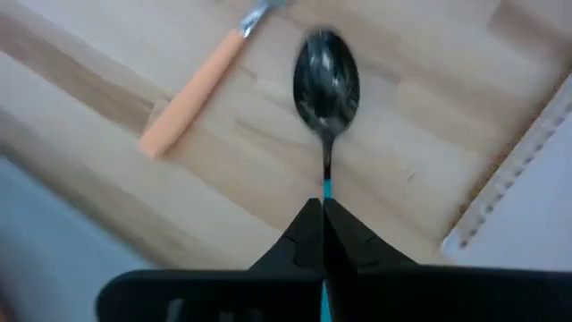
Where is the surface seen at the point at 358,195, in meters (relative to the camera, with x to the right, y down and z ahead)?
(0.048, 0.023, 0.205)

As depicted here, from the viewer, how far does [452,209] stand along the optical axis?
0.191 m

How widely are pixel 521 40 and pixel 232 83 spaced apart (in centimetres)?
19.2

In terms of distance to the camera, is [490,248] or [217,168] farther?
[217,168]

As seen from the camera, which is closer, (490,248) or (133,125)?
(490,248)

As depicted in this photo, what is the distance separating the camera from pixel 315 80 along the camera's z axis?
0.183 metres

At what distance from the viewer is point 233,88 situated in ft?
0.714

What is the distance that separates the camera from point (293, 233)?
0.245 ft

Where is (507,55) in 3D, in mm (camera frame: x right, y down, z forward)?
(135, -67, 178)

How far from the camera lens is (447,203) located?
19.2cm

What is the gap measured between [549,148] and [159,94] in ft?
0.886

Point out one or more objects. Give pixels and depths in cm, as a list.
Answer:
- spoon (325, 80): 18.1 cm
- fork (199, 82): 21.7 cm

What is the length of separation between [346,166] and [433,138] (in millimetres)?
61

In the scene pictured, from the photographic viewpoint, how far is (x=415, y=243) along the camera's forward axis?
0.198m

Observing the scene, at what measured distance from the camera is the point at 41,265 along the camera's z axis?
26.7 cm

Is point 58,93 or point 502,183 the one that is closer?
point 502,183

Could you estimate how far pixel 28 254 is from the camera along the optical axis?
0.270 meters

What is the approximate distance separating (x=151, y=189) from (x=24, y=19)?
19.6 cm
